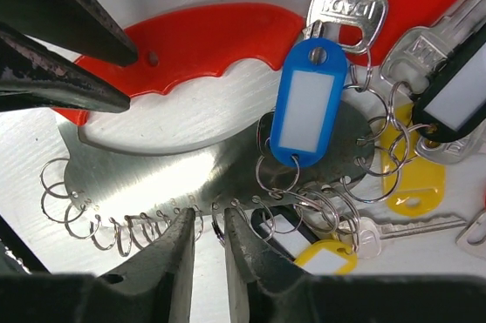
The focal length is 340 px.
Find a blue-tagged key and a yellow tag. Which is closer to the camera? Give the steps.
Blue-tagged key: pixel (315, 65), depth ≈ 11.7 cm
Yellow tag: pixel (329, 256), depth ≈ 16.1 cm
Compare the depths: 11.7 < 16.1
Answer: blue-tagged key
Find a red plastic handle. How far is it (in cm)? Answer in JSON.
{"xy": [188, 43], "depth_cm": 13.0}
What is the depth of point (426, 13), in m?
0.108
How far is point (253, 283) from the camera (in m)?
0.069
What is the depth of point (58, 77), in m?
0.089
